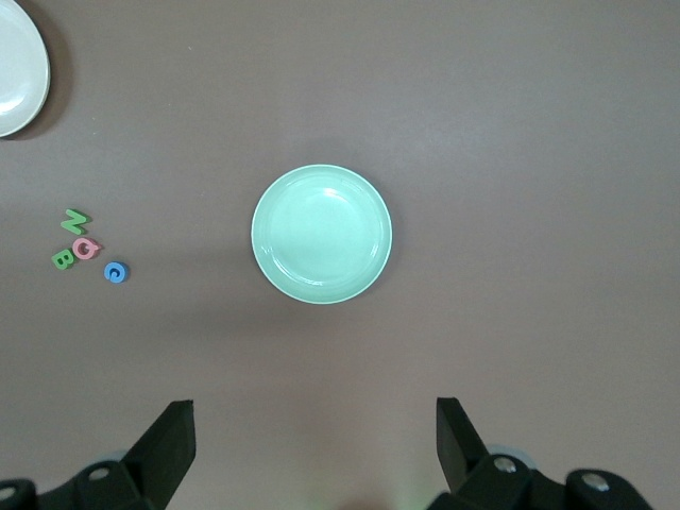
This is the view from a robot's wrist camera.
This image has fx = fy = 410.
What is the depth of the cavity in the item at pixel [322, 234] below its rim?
About 19mm.

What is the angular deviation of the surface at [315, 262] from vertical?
About 87 degrees.

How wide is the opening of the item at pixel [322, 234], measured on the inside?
About 185mm.

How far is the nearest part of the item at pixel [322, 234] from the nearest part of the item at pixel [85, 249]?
About 235mm.

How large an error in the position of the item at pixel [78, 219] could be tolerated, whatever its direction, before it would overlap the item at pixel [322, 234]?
About 248mm.

